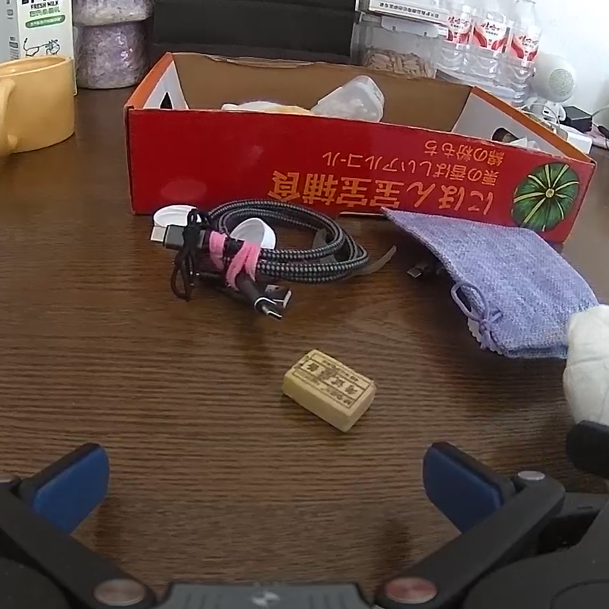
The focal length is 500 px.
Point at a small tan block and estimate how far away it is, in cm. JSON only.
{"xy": [328, 390], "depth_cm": 18.5}
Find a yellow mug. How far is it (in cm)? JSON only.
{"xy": [26, 105], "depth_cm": 36.5}
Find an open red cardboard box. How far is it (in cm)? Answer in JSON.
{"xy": [356, 174], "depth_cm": 29.3}
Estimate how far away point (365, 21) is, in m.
0.540
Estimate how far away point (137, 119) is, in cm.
26.0
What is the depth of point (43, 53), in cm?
49.7
